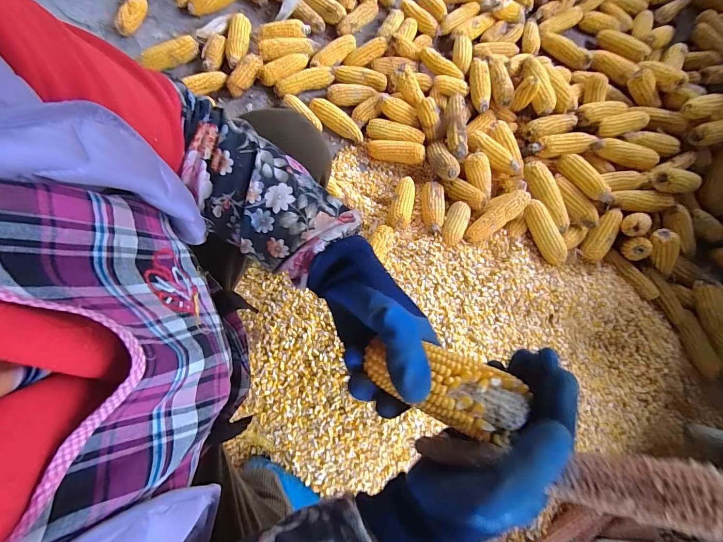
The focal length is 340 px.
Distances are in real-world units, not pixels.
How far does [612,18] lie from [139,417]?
166.6 centimetres

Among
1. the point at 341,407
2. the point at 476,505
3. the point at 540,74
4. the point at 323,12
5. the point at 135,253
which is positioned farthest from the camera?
the point at 323,12

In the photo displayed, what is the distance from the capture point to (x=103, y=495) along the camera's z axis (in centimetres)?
14.9

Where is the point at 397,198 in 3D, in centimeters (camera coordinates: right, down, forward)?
(9.1, -18.1, 85.0)

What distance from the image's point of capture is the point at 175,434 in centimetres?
18.4

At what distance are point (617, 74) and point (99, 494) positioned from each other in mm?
1488

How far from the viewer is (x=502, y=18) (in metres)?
1.109

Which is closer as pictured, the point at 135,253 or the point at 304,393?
the point at 135,253

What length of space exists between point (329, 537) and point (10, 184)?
288 mm

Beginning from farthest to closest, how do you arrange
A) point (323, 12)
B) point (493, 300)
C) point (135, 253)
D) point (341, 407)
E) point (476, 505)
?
1. point (323, 12)
2. point (493, 300)
3. point (341, 407)
4. point (476, 505)
5. point (135, 253)

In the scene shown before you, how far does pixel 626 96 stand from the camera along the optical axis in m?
1.056

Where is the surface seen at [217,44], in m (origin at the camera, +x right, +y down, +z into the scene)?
(-0.418, -0.658, 0.993)

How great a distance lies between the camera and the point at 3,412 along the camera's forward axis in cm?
13.9

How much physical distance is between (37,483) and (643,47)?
161.7 cm

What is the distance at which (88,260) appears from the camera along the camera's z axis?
0.559 ft

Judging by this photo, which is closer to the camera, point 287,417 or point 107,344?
point 107,344

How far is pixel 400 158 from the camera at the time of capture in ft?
3.071

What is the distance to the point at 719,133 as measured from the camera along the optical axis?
0.939 metres

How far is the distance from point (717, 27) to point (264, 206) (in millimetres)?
1744

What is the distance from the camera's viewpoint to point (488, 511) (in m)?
0.229

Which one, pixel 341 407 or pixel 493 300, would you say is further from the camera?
pixel 493 300

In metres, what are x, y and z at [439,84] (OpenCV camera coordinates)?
(0.225, -0.539, 0.989)

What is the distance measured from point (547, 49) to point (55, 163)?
1.412 metres
